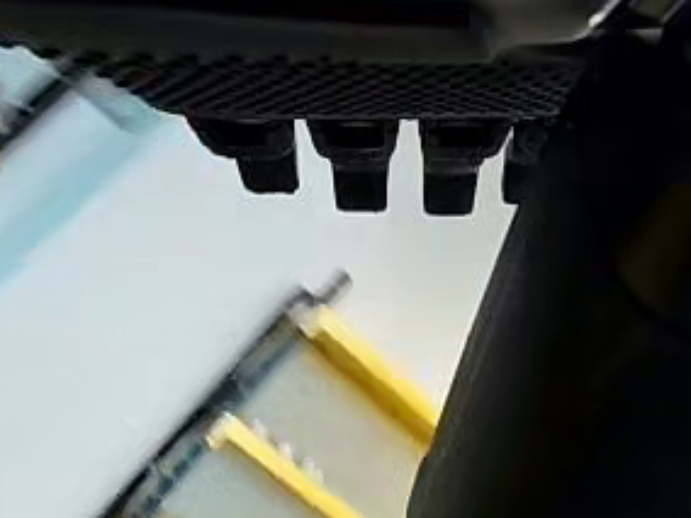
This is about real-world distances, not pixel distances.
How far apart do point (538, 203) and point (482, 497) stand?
0.028 meters

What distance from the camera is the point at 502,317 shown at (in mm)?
67

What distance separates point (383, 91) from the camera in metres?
0.074

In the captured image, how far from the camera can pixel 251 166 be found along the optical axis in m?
0.128

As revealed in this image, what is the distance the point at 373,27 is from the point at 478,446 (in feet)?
0.129

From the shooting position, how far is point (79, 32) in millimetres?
63

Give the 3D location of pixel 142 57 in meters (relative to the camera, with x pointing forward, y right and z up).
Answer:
(0.070, -0.018, 0.018)

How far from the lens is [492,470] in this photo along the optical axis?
0.068 m

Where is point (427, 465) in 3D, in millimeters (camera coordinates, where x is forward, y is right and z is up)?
(81, 9, -23)

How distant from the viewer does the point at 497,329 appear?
68mm

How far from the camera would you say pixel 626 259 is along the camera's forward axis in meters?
0.054

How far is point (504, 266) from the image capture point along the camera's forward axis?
69 millimetres

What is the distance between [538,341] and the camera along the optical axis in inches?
2.44

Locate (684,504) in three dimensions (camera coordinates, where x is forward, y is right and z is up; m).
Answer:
(0.060, 0.029, -0.021)
